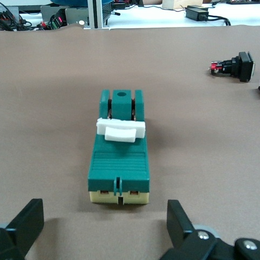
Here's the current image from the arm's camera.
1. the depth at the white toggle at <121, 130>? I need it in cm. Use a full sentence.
From the viewpoint of this photo, the white toggle at <121, 130> is 16.5 centimetres away.
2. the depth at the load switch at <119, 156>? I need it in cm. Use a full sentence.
From the viewpoint of this photo, the load switch at <119, 156> is 16.1 centimetres away.
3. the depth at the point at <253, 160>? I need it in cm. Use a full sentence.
From the viewpoint of this photo, the point at <253, 160> is 20.4 centimetres away.
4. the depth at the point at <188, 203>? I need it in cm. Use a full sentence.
From the viewpoint of this photo, the point at <188, 203> is 16.3 centimetres away.
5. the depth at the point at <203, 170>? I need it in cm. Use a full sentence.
From the viewpoint of this photo, the point at <203, 170> is 19.2 centimetres away.
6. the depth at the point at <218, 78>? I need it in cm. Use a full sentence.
From the viewpoint of this photo, the point at <218, 78> is 36.0 centimetres away.
